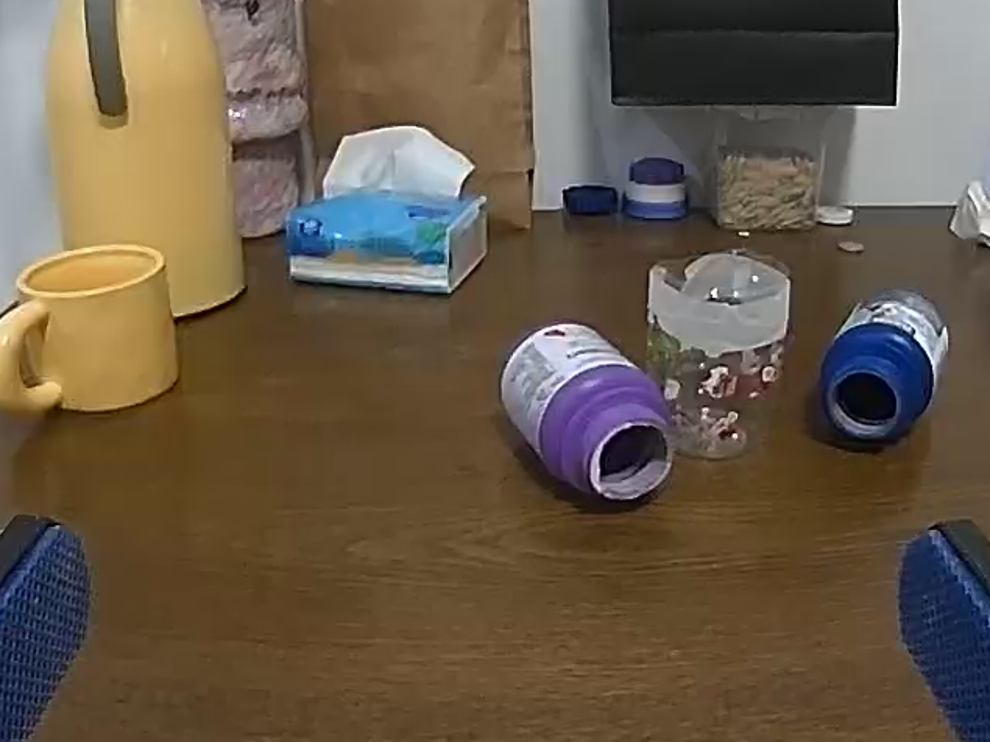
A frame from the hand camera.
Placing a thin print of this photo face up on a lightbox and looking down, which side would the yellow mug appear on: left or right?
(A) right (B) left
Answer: B
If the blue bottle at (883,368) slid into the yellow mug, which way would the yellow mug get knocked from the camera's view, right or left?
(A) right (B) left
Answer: B
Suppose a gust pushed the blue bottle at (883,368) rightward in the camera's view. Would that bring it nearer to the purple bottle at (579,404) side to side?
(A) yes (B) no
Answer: B
